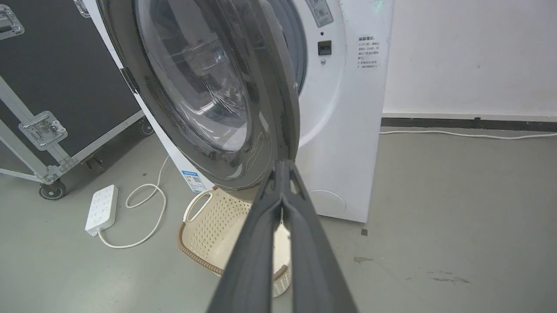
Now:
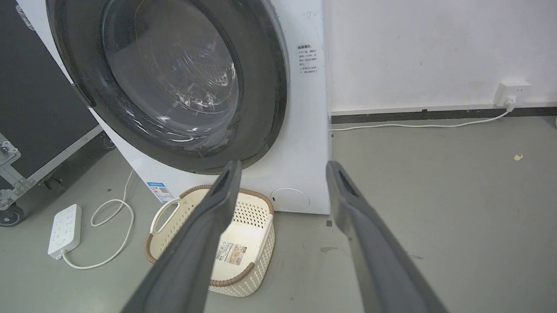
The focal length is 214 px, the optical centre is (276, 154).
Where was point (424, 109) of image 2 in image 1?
[477, 117]
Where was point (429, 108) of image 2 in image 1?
[482, 117]
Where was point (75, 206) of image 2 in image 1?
[112, 186]
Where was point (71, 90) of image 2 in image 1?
[118, 74]
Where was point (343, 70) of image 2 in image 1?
[389, 69]
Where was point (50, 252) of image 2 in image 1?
[87, 228]
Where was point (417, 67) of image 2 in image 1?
[474, 69]
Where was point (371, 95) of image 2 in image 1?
[418, 98]
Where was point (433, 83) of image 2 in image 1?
[490, 89]
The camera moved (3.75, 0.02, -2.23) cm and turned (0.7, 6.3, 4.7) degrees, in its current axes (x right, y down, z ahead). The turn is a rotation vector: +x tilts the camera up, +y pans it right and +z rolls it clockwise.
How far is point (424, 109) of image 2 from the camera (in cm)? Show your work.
Match in image 1: (477, 117)
Lens distortion: too large to triangulate
Depth: about 88.5 cm
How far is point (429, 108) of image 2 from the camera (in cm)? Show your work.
Match in image 1: (482, 117)
Lens distortion: too large to triangulate
Depth: about 87.9 cm
